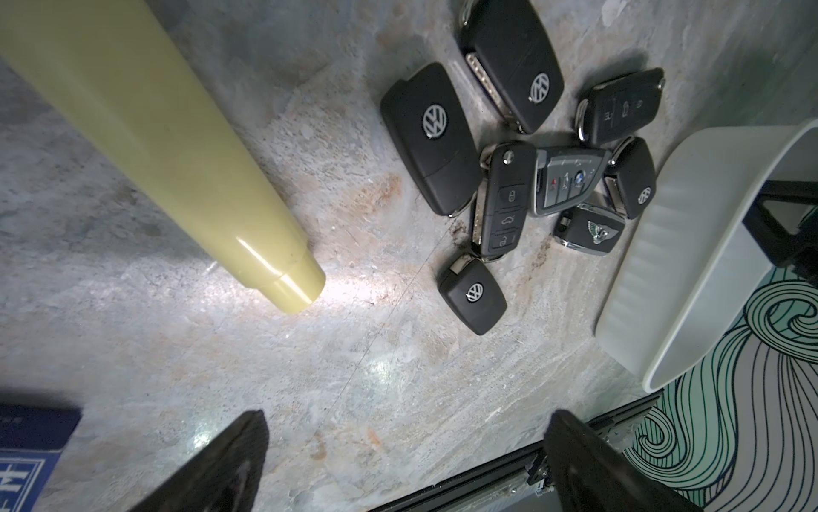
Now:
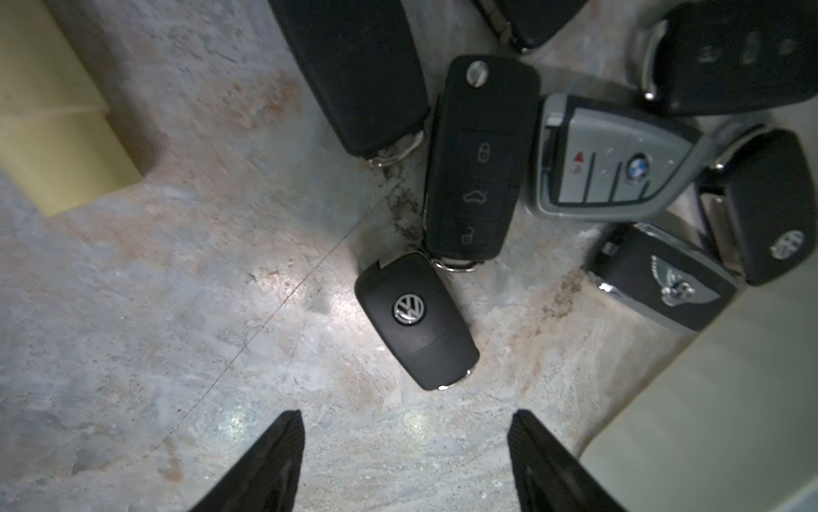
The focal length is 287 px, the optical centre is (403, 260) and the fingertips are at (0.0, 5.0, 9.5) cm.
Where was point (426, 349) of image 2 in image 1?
[484, 312]
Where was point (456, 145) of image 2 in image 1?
[498, 196]
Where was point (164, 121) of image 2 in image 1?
[318, 224]
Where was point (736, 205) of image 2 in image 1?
[622, 181]
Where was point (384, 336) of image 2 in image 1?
[459, 313]
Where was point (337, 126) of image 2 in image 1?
[437, 204]
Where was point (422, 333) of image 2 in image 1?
[482, 304]
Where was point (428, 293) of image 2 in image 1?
[485, 280]
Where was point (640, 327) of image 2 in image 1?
[579, 257]
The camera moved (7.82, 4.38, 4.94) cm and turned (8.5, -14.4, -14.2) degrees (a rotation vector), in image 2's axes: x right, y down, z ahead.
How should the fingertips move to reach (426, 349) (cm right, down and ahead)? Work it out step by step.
Match in image 1: (484, 312)
Lens distortion: small
Corrected for the turn = (484, 312) rotated by (-8.5, 14.4, 14.2) degrees = (551, 397)
Disparity in x = 551 - 426 = 125 px
Pixels from centre = 551 - 403 = 148 px
Depth = (focal length * move right - pixels from centre * move ahead) / disparity = (287 * 7.82 - 148 * 4.94) / 125 = (2244.34 - 731.12) / 125 = 1513.22 / 125 = 12.1 cm
Right of the camera: about 1.0 cm
Down from the camera: about 3.5 cm
From the fingertips = (right, down, depth) - fingertips = (1.0, 3.5, 12.1) - (0.0, 5.0, 9.5) = (1.0, -1.5, 2.6) cm
Is that point where the fingertips would close? no
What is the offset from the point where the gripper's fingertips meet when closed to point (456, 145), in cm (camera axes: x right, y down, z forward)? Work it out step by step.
Match in image 1: (498, 196)
Lens distortion: small
Corrected for the turn = (498, 196) rotated by (-8.5, 14.4, 14.2) degrees = (594, 271)
Disparity in x = 594 - 456 = 138 px
Pixels from centre = 594 - 403 = 191 px
Depth = (focal length * move right - pixels from centre * move ahead) / disparity = (287 * 7.82 - 191 * 4.94) / 138 = (2244.34 - 943.54) / 138 = 1300.8 / 138 = 9.4 cm
Right of the camera: about 1.7 cm
Down from the camera: about -3.5 cm
From the fingertips = (right, down, depth) - fingertips = (1.7, -3.5, 9.4) - (0.0, 5.0, 9.5) = (1.7, -8.5, -0.1) cm
Is that point where the fingertips would close? no
